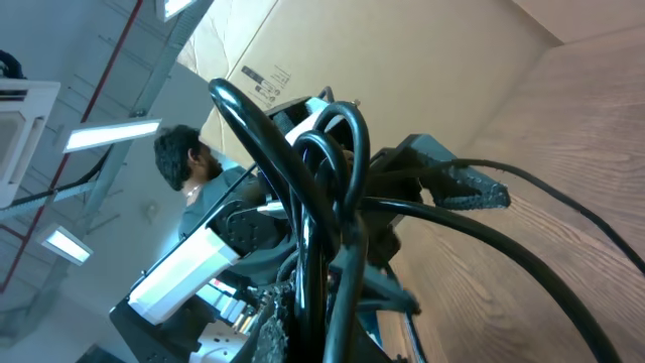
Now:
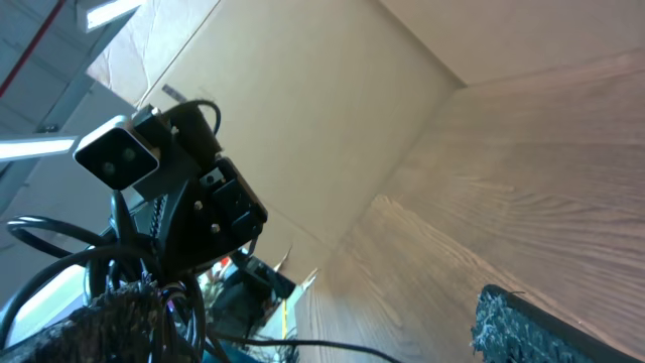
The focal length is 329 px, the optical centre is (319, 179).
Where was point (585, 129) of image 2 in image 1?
out of view
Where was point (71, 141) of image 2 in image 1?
[156, 124]
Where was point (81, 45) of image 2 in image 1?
[160, 35]
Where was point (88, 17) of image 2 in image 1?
[165, 7]
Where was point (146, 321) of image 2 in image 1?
on the gripper
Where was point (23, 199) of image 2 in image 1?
[123, 176]
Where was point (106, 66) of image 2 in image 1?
[192, 52]
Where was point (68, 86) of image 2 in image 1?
[151, 73]
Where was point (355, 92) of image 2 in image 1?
[431, 60]
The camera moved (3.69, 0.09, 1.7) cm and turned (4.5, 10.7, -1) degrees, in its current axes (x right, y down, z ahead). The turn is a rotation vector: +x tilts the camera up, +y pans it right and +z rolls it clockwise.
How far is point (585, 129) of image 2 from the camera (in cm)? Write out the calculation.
In image 1: out of view, so can't triangulate
Depth by eye ≈ 46.5 cm
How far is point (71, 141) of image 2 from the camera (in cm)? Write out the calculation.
In image 1: (156, 124)
Lens distortion: small
With the camera's turn undone = (156, 124) rotated by (-4.5, -10.7, 1) degrees = (74, 142)
Disparity in x = 74 − 71 = 3 px, too small to triangulate
Depth by eye ≈ 302.8 cm
